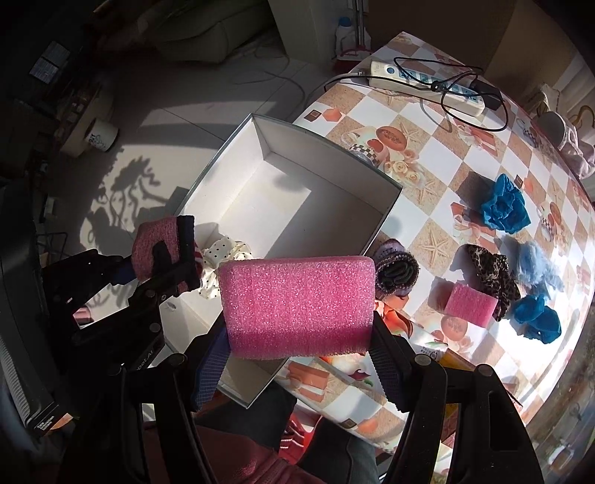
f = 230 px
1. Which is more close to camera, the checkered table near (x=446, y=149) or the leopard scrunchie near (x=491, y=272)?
The leopard scrunchie
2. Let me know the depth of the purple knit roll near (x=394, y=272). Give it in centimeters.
23.2 centimetres
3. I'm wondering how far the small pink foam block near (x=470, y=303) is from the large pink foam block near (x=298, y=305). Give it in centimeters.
26.6 centimetres
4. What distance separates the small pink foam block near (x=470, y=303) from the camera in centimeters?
23.5 centimetres
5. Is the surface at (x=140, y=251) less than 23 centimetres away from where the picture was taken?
Yes
